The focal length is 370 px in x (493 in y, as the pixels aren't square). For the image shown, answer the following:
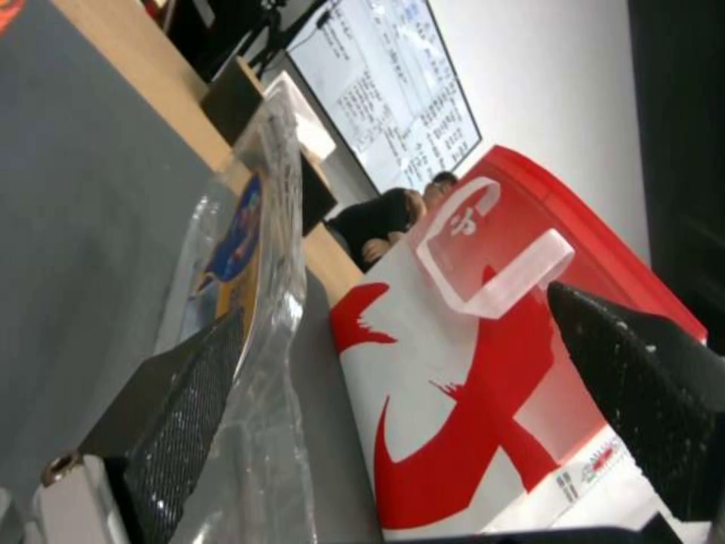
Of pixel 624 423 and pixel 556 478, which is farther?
pixel 556 478

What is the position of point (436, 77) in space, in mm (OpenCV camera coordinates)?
(552, -1098, 2721)

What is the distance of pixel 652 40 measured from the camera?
283.9cm

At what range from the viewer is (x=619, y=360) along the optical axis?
0.087 m

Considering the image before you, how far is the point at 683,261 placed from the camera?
3820mm

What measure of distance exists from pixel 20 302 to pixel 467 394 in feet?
1.020

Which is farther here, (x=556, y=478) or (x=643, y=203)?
(x=643, y=203)

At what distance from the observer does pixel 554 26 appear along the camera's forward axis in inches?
106.26

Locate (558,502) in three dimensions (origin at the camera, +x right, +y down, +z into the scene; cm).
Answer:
(15.7, 13.7, 29.2)

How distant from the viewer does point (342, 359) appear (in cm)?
46.5

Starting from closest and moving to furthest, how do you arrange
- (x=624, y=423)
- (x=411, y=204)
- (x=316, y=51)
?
(x=624, y=423), (x=411, y=204), (x=316, y=51)

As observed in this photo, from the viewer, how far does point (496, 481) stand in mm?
294

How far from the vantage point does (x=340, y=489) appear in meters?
0.317

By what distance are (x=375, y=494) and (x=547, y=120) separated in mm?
3272

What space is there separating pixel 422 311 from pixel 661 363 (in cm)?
31.9

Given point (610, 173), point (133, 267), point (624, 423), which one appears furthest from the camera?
point (610, 173)

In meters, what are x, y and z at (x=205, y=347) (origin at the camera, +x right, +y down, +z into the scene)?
(-0.040, 0.014, 0.093)

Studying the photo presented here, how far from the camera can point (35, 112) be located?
0.243m

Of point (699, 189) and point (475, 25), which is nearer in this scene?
point (475, 25)

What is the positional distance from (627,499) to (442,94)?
2765mm

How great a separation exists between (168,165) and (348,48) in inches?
92.07

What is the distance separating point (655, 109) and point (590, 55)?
793mm

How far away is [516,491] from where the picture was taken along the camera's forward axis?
0.283m
